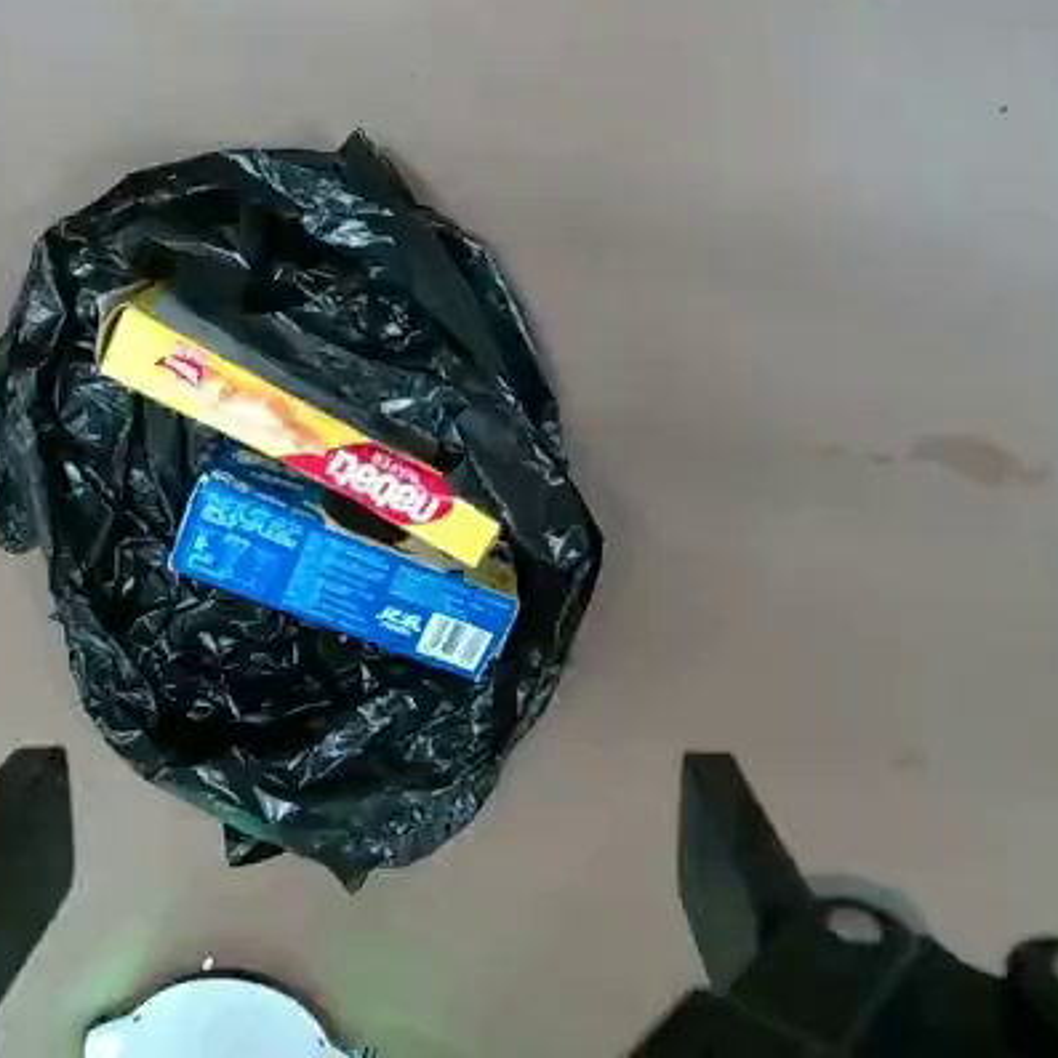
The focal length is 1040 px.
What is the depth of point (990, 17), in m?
0.506
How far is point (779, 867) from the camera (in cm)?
10.9
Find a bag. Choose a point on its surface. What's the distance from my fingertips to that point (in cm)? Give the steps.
Where the fingertips would meet: at (381, 768), depth ≈ 15.6 cm
Bag: at (339, 752), depth ≈ 57.1 cm
Forward = object depth − fingertip depth = 57.1 − 15.6 = 41.5 cm
Right of the fingertips ≈ -4.5 cm
Down from the fingertips ≈ 12.6 cm
Total distance = √(forward² + right² + down²) = √(41.5² + (-4.5)² + 12.6²) = 43.6 cm
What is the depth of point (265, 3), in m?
0.494
